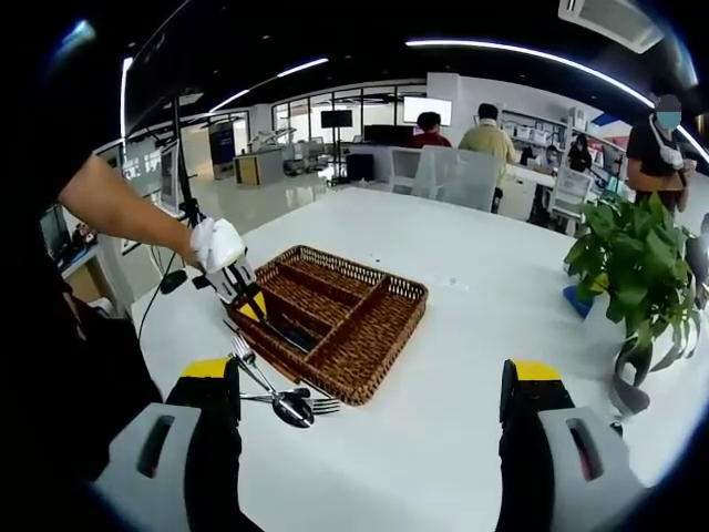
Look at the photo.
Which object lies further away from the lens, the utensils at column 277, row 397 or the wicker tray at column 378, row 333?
the wicker tray

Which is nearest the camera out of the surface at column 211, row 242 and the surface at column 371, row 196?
the surface at column 211, row 242

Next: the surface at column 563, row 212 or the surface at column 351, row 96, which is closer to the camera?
the surface at column 563, row 212

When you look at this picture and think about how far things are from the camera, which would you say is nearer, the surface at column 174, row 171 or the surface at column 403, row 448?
the surface at column 403, row 448

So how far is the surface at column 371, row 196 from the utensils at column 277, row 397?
1078 mm

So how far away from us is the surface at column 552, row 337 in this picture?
365 mm

